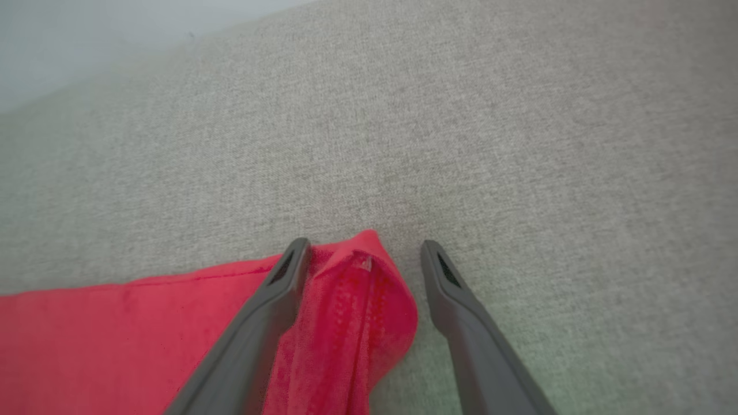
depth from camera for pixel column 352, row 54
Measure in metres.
Approximately 0.146 m
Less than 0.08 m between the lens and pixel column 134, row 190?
No
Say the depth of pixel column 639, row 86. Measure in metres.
Approximately 0.110 m
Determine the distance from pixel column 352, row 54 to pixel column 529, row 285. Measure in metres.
Approximately 0.137 m
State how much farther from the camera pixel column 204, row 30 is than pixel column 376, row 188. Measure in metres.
Approximately 0.240 m
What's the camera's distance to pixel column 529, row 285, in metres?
Approximately 0.091 m
